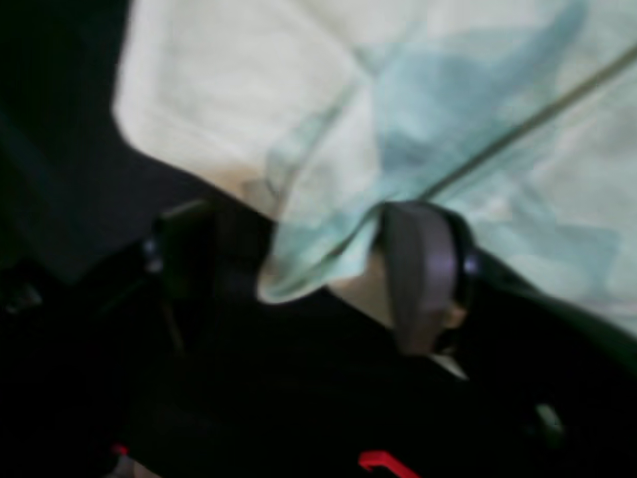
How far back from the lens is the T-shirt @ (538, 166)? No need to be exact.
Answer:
10 centimetres
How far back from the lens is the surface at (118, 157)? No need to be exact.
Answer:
16 centimetres
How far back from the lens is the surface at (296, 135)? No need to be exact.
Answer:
12 centimetres
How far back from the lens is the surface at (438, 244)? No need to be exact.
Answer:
8 centimetres
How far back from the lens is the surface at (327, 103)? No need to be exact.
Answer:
11 centimetres
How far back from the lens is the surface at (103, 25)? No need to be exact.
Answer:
12 centimetres
